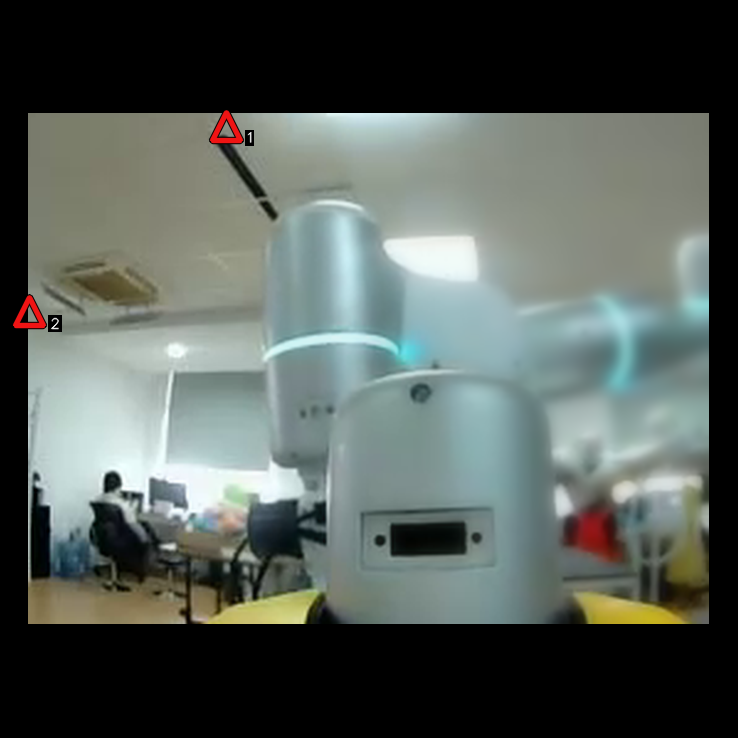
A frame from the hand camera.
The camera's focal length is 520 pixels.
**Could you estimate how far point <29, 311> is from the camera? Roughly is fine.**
Point <29, 311> sits about 4.4 m away.

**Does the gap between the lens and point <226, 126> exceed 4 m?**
nope

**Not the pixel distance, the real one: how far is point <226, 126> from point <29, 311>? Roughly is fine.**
roughly 3.5 m

